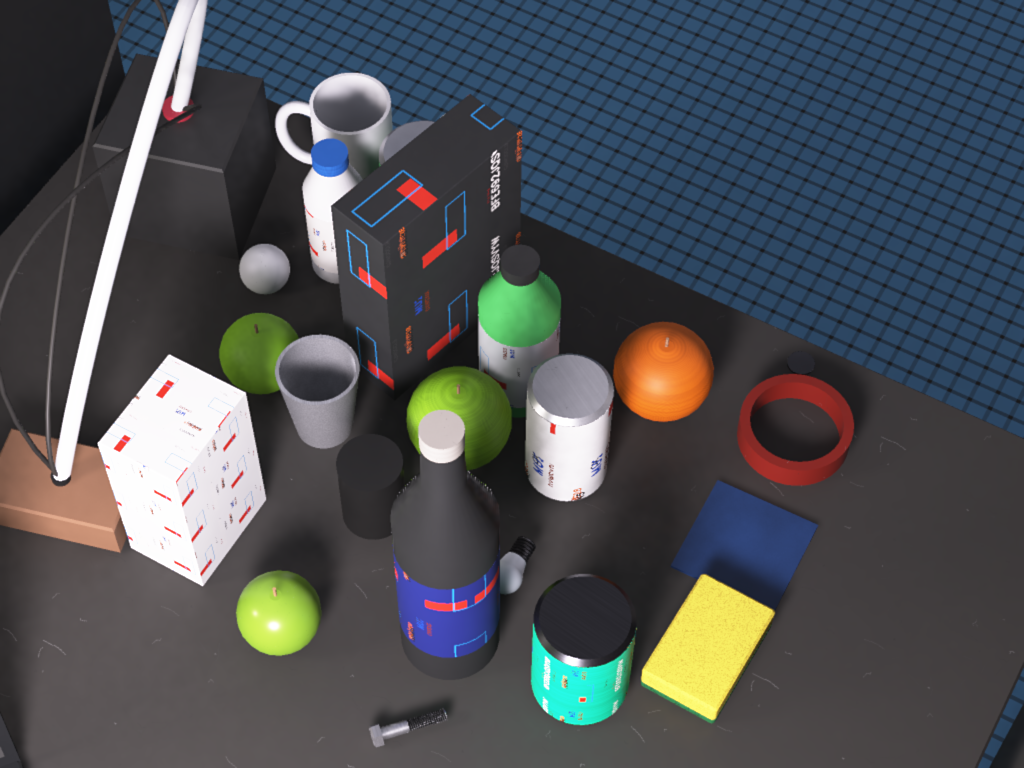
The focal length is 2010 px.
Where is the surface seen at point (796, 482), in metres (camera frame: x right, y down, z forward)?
(0.229, 0.079, 1.615)

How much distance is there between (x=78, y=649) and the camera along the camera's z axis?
5.041 ft

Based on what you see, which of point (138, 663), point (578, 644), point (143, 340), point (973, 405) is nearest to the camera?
point (578, 644)

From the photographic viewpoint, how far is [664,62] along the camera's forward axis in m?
3.060

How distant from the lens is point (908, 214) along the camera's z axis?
9.527ft

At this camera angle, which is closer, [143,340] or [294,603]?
[294,603]

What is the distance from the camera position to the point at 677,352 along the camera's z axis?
1600 mm

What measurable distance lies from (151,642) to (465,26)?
174.1 centimetres

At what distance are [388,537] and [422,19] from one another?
5.454ft

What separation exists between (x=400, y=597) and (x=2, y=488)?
346mm

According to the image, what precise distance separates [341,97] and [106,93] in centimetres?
32.9

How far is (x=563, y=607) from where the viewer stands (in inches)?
56.55

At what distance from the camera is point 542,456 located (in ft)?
5.121

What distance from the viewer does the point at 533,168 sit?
294.5 centimetres

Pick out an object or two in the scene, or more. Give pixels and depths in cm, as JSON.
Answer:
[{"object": "ball", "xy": [264, 269], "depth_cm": 168.6}, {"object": "sponge", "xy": [707, 648], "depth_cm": 151.3}]

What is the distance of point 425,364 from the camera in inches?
65.50

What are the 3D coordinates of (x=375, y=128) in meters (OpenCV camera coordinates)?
(-0.114, -0.213, 1.676)

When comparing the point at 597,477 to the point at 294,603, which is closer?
the point at 294,603
